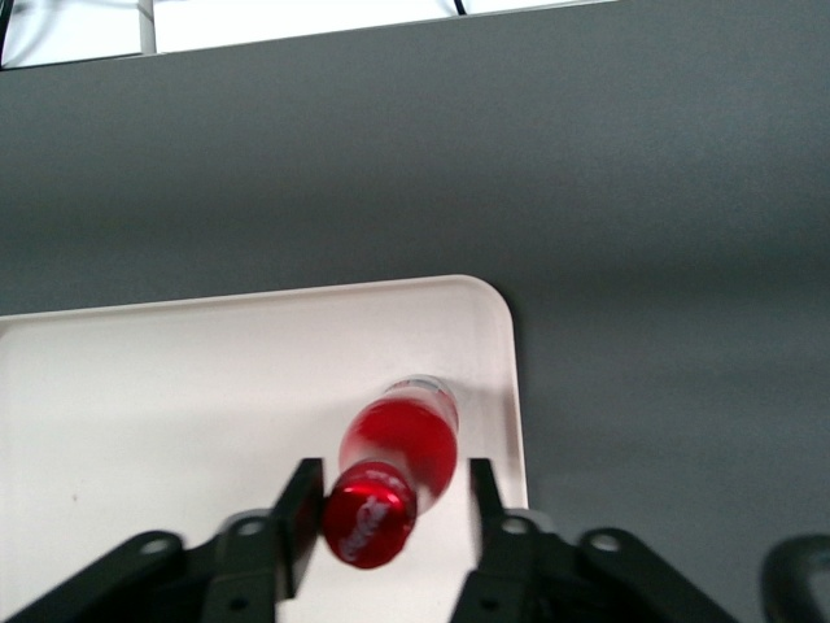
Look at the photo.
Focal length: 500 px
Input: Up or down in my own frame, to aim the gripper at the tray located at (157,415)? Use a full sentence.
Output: For pointing at the tray located at (157,415), the required vertical shift in gripper coordinates is down.
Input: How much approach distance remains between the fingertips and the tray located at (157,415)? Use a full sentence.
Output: Depth-wise, along the approach, the tray lies in front of the fingers by 0.180 m.
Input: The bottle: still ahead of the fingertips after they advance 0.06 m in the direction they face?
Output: no
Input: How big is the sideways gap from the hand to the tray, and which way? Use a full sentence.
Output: The left/right gap between the gripper fingers and the tray measures 0.172 m left.
